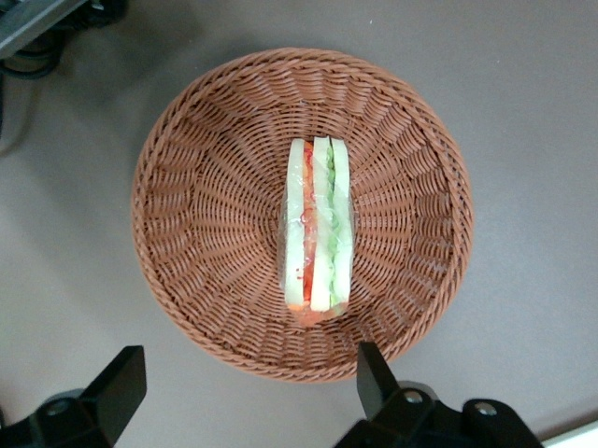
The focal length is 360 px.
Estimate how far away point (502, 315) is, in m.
0.367
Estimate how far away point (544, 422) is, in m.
0.390
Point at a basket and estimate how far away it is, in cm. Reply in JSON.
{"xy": [208, 184], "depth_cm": 34.9}
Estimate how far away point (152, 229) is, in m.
0.332
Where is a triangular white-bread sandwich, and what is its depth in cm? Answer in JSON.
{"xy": [319, 252], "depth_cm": 25.6}
